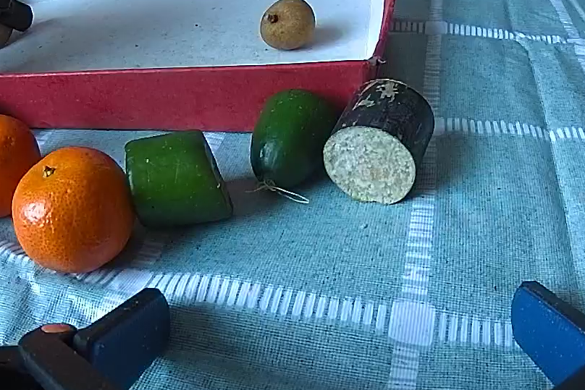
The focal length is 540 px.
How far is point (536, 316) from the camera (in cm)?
12.1
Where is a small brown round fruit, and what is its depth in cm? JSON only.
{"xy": [288, 23], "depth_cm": 28.1}
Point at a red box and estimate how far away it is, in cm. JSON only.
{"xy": [175, 7], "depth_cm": 34.8}
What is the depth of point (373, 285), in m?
0.16
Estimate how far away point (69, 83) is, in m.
0.22
